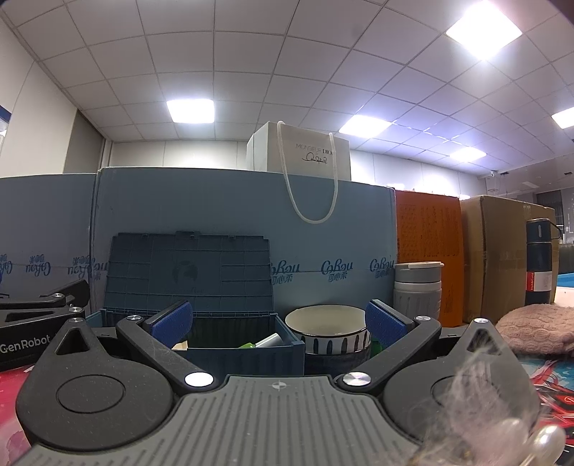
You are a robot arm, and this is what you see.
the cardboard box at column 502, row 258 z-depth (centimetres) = 42
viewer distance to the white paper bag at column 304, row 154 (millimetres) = 403
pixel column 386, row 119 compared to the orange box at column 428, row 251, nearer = orange box at column 428, row 251
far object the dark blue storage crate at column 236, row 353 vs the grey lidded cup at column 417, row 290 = grey lidded cup
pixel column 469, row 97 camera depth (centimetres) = 219
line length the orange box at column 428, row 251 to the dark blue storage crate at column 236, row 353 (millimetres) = 436
